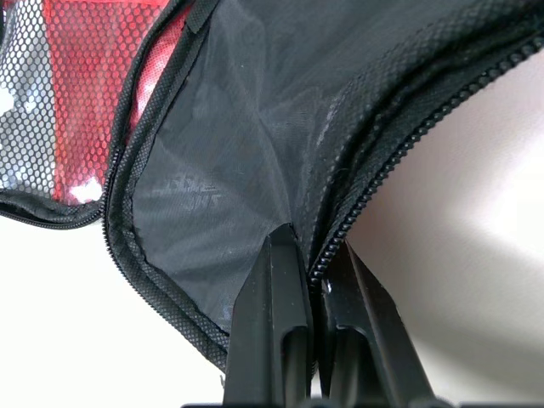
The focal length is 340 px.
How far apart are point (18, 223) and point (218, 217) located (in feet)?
0.54

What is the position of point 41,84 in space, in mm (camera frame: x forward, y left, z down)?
(183, 124, -65)

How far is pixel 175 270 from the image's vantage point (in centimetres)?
12.7

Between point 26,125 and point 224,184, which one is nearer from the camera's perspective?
point 224,184

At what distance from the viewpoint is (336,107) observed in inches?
3.18

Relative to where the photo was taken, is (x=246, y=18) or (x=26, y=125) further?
(x=26, y=125)

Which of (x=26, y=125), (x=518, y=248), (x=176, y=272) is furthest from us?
(x=26, y=125)

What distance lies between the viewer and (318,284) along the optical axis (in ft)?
0.23

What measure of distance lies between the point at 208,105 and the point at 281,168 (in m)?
0.05

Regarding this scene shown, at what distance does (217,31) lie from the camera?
0.14m

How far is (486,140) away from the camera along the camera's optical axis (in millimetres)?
92

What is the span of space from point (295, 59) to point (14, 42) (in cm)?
17.8

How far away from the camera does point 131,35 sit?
153 mm

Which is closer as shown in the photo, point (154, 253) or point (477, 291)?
point (477, 291)

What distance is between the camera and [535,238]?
8.8 centimetres

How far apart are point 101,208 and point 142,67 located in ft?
0.22

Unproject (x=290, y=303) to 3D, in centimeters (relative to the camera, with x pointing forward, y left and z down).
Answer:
(6.3, -0.4, 1.9)

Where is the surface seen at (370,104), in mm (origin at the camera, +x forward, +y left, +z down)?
(63, -19, -19)

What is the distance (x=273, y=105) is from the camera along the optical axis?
115 mm

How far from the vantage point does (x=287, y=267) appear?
69 mm

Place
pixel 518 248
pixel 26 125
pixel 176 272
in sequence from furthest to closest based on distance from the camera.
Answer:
pixel 26 125 → pixel 176 272 → pixel 518 248

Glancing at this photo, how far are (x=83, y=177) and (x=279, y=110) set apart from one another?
0.11 m
